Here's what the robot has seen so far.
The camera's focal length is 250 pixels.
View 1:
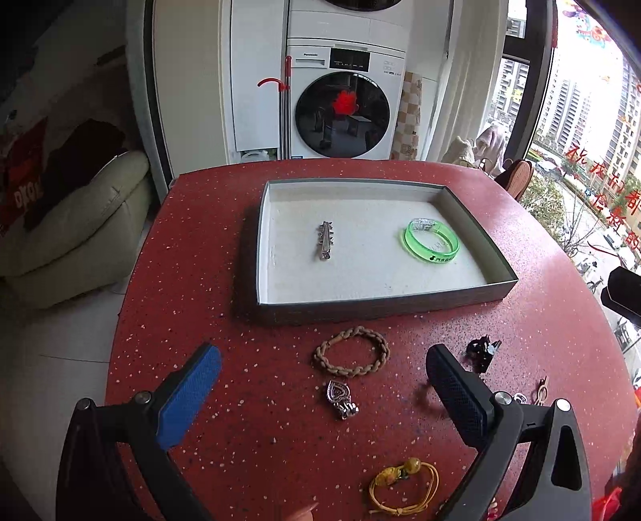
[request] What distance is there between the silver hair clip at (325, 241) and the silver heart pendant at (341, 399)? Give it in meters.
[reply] ~0.174 m
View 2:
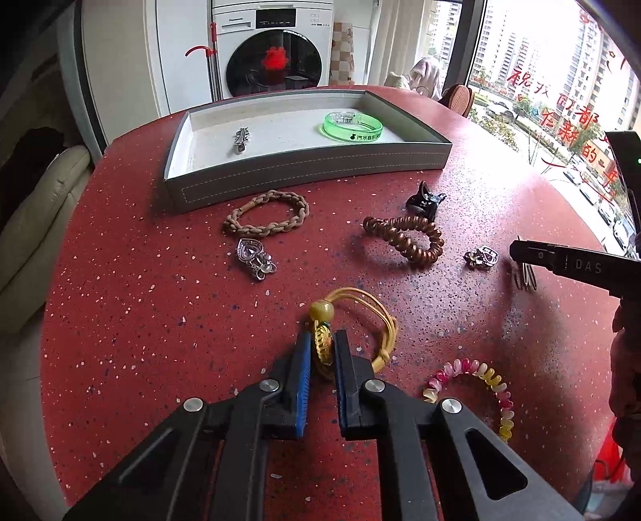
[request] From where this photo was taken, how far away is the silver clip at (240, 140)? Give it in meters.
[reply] That's 0.235 m.
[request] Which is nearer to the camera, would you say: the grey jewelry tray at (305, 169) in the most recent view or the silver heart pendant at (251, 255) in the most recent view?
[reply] The silver heart pendant is closer.
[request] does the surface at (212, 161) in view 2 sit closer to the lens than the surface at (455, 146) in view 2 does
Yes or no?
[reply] yes
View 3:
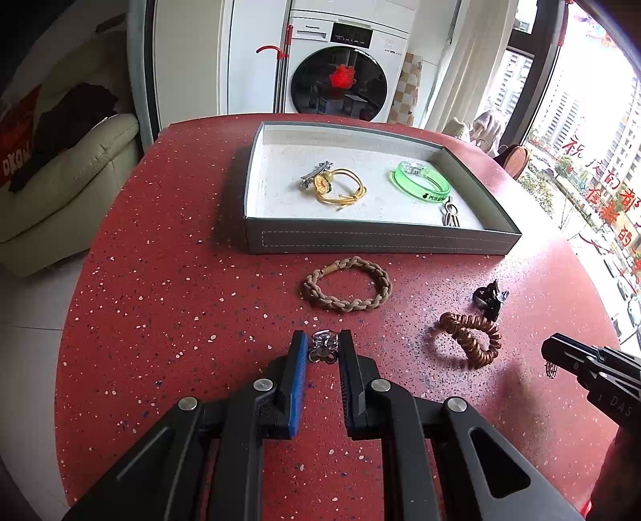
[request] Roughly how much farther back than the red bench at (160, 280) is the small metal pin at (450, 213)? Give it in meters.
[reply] The gap is 0.090 m.
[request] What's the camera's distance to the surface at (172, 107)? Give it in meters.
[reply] It's about 0.657 m away.
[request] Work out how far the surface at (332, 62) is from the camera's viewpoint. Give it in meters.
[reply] It's about 0.858 m away.
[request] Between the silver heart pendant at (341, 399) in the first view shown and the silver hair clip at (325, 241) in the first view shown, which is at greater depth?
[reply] The silver hair clip is the farther one.
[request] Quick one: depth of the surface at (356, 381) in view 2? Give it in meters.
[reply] About 0.083 m.
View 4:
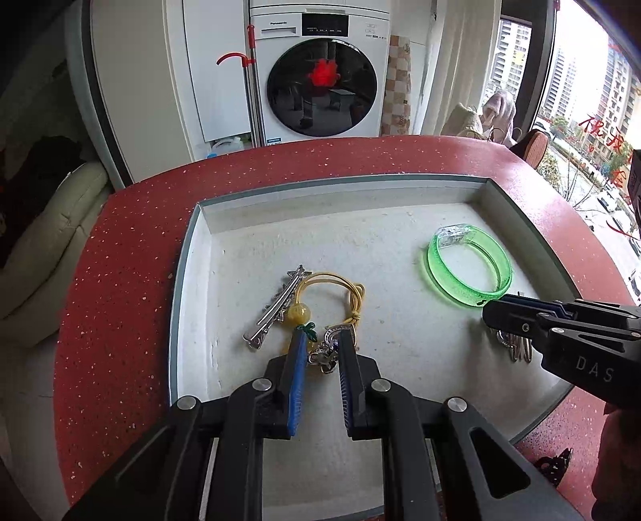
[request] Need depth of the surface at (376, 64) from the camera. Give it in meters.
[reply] The camera is 0.806 m from the surface at (376, 64).
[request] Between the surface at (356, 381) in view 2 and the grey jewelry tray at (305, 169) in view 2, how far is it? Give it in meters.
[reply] About 0.173 m.
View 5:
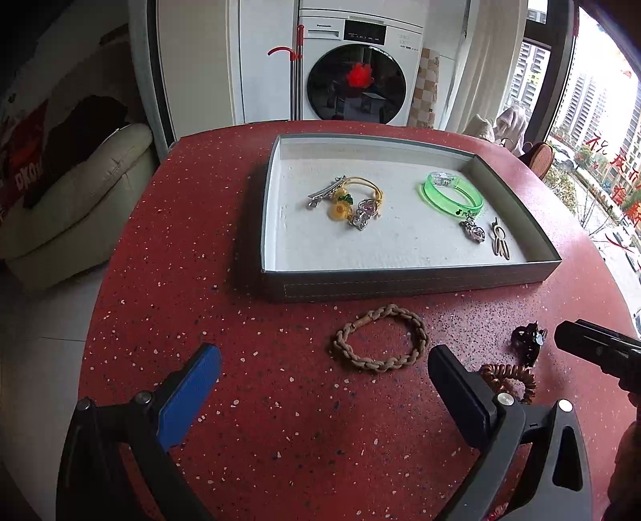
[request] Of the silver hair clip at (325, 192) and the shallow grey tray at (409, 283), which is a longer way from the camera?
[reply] The farther one is the silver hair clip.
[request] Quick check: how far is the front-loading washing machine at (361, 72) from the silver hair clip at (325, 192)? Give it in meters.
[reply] Straight line: 1.094 m.
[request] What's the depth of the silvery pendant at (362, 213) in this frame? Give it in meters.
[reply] Somewhere near 0.213 m.
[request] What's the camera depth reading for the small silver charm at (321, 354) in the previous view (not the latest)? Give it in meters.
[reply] Depth: 0.129 m.
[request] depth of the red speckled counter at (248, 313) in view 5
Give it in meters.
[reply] 0.165 m, roughly.
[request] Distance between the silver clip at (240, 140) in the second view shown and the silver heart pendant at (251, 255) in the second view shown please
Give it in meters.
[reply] They're about 0.163 m apart.
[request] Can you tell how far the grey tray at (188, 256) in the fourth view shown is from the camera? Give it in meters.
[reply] The camera is 0.147 m from the grey tray at (188, 256) in the fourth view shown.
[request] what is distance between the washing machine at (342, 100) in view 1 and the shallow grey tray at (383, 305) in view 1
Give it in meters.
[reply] The distance is about 1.193 m.
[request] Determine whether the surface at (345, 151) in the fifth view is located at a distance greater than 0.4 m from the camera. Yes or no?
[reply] no
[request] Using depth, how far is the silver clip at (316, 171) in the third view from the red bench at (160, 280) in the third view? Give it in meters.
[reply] Estimated: 0.188 m.
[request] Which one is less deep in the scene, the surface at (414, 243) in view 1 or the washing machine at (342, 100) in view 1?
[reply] The surface at (414, 243) in view 1.
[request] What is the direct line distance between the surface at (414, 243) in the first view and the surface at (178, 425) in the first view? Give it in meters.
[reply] Roughly 0.291 m in a straight line.
